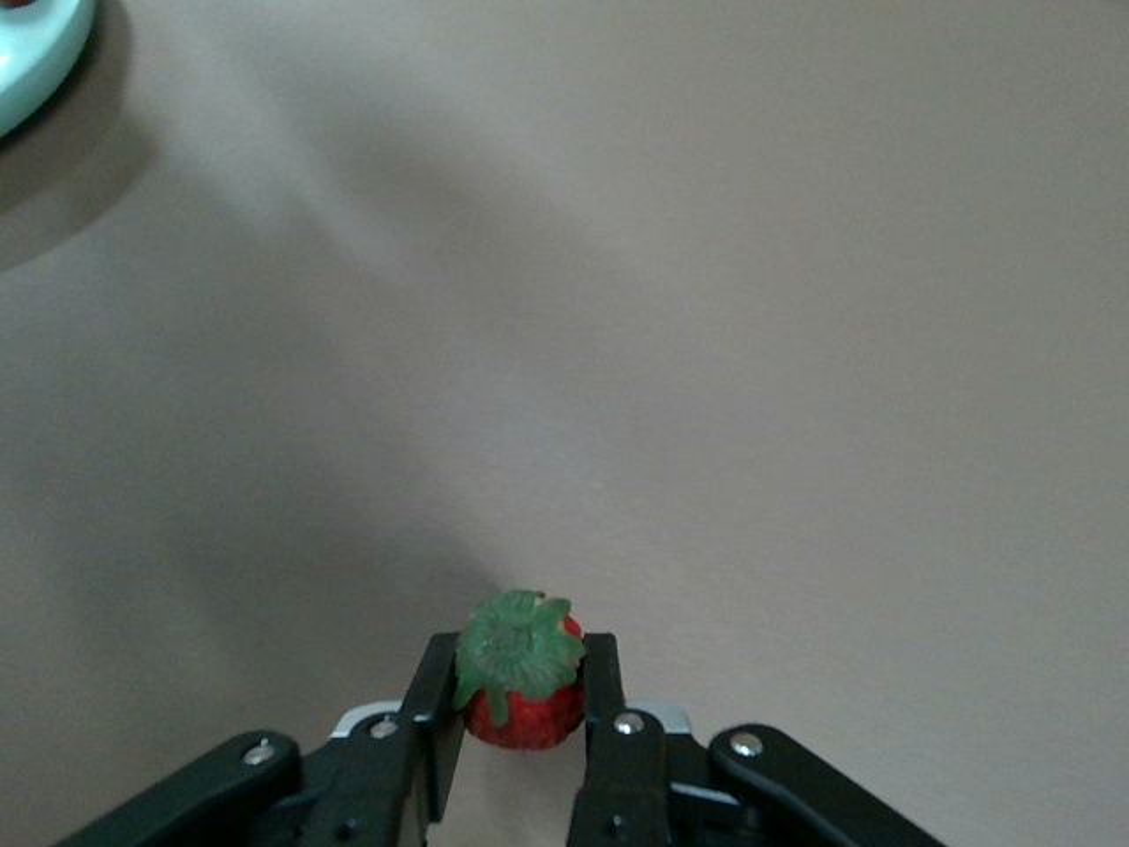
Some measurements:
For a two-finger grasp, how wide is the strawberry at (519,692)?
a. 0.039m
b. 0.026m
b. 0.026m
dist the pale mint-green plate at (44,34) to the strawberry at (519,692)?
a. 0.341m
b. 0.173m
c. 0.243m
a. 0.341m
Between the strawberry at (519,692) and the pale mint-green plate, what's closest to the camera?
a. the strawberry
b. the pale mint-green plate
a. the strawberry
